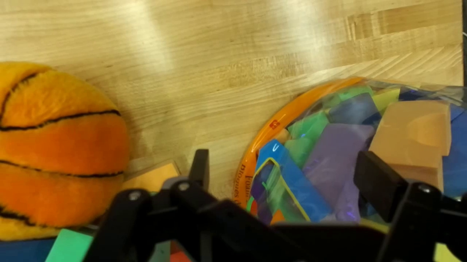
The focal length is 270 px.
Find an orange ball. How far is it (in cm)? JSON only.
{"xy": [62, 145], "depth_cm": 17.7}
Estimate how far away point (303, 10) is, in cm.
29.0
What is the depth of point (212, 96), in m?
0.287
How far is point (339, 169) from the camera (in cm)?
19.2
